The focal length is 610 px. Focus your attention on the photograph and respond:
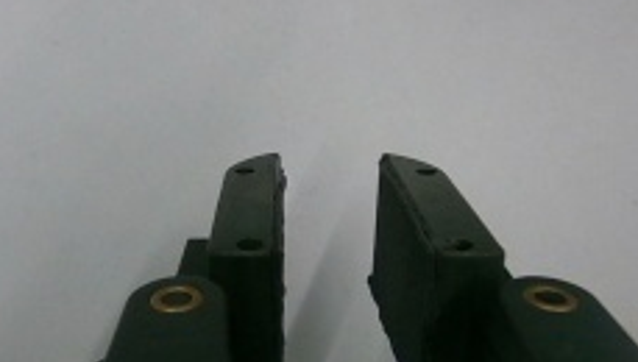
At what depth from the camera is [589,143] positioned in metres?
0.158

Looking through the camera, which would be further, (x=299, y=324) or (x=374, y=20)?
(x=374, y=20)

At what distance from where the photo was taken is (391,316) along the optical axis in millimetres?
98

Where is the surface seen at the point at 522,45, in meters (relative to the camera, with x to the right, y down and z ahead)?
(0.055, -0.036, 0.169)

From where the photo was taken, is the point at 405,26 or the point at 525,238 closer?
the point at 525,238

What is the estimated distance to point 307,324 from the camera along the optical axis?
126mm

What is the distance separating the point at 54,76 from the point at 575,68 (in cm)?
13.4

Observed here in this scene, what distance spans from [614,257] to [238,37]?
4.19 inches

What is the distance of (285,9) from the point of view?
0.538ft

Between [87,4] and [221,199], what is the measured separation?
3.51 inches

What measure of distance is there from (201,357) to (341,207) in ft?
0.256

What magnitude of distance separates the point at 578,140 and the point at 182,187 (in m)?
0.100

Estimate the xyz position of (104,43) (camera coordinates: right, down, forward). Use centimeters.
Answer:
(-5.3, -3.4, 15.1)

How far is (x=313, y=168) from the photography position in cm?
14.4

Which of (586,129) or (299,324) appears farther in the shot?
(586,129)

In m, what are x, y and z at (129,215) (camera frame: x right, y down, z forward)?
(-0.042, 0.008, 0.132)

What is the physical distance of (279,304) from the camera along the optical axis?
8.4 cm

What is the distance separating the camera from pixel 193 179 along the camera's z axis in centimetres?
13.8

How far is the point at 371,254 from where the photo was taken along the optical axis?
135 millimetres

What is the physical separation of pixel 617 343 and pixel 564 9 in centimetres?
13.4

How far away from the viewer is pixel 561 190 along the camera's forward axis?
15.0 centimetres
